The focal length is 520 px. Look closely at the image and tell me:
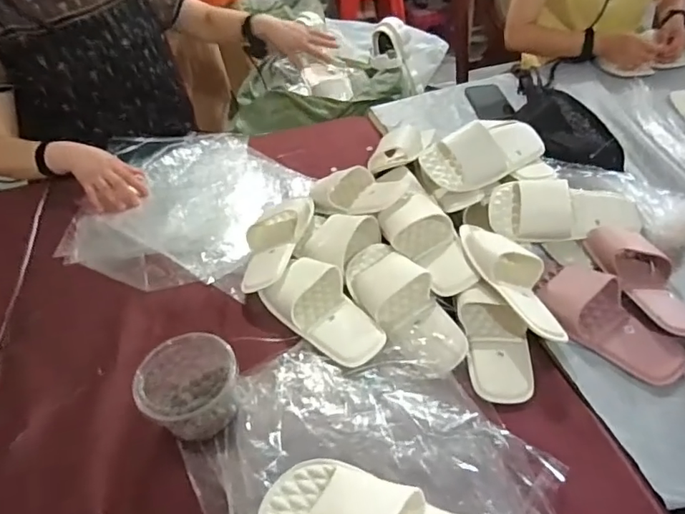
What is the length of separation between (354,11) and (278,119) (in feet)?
4.31

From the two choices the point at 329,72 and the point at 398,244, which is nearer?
the point at 398,244

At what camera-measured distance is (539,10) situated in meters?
1.16

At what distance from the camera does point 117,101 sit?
1.11 meters

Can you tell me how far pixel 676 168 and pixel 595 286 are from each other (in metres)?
0.36

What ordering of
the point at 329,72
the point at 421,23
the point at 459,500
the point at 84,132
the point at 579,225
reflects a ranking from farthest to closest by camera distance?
the point at 421,23
the point at 329,72
the point at 84,132
the point at 579,225
the point at 459,500

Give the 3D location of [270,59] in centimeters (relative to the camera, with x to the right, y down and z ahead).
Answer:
(-18.4, -51.1, 135.7)

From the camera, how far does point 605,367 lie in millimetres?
634

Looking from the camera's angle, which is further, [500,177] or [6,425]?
[500,177]

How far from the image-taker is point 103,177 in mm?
951

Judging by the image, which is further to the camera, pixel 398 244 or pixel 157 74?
pixel 157 74

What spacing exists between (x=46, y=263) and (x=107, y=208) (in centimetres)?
14.8

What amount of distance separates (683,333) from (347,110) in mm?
820

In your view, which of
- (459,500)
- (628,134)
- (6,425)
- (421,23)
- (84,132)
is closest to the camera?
(459,500)

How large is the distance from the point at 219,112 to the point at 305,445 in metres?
1.43

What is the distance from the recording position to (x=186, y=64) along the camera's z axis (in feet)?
5.43

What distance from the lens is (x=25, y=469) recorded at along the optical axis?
619 millimetres

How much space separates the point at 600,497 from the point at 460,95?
0.86m

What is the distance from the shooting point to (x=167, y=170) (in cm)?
101.7

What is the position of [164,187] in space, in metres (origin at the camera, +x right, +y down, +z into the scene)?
(-0.329, -0.129, 0.987)

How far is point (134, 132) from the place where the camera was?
44.68 inches

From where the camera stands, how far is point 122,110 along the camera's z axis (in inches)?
43.81

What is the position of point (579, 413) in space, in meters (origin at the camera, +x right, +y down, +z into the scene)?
(0.280, 0.184, 0.598)
